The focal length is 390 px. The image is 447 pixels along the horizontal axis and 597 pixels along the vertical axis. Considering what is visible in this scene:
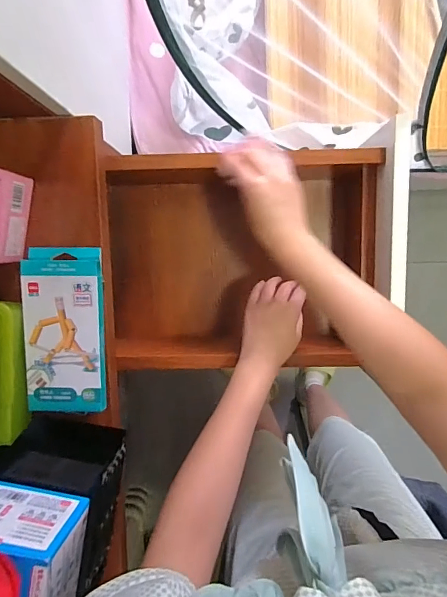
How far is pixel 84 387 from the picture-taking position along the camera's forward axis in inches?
17.12

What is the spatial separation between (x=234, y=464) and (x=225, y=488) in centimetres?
2.7

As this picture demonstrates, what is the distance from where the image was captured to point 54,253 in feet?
1.444

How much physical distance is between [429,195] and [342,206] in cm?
107.8

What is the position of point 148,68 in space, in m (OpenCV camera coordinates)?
(-0.131, -0.400, 0.686)

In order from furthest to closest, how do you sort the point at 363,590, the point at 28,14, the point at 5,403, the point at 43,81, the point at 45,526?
the point at 43,81
the point at 28,14
the point at 5,403
the point at 45,526
the point at 363,590

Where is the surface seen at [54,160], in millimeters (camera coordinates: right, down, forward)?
(-195, -159, 455)

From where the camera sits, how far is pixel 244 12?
61.4 centimetres

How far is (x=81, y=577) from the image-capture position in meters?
0.412

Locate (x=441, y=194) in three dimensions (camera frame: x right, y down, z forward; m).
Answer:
(0.796, -0.381, 1.440)

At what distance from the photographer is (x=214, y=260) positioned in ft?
2.049

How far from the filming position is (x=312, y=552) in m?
0.272

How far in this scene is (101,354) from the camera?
1.434 ft

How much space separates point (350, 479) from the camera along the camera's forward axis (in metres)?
0.652

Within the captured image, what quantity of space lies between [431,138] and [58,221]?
2.162 ft

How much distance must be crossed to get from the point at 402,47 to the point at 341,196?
0.308 meters

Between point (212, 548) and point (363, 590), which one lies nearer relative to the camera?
point (363, 590)

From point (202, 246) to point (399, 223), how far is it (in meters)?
0.288

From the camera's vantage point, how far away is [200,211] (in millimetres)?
613

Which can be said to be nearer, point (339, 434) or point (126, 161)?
point (126, 161)

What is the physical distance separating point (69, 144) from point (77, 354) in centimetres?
23.8

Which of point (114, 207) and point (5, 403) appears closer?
point (5, 403)

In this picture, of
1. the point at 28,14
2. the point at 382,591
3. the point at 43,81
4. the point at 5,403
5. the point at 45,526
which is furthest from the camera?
the point at 43,81
